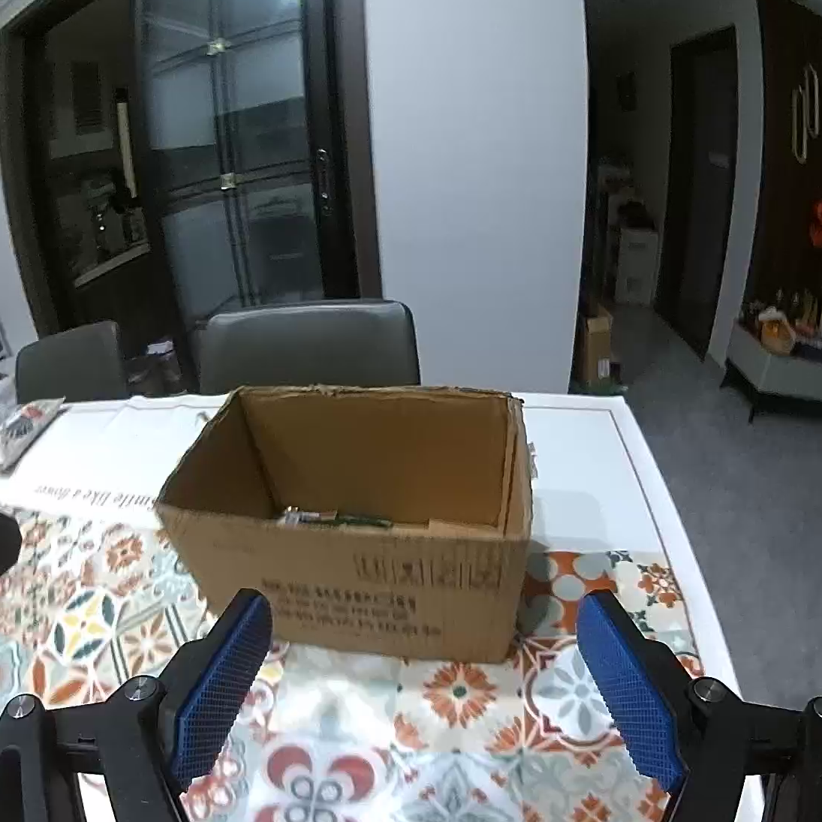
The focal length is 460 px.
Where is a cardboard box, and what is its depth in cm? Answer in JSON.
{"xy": [358, 540], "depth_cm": 24.0}
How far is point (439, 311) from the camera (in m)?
1.35
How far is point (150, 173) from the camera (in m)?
1.16
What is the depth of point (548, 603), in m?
0.37
